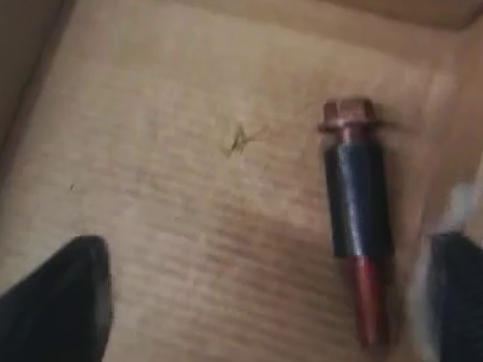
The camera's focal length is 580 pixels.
The span of the boxed assembly at 355,203 along its longest direction is 0.072 meters.
The true width of the boxed assembly at 355,203 is 0.017 meters.
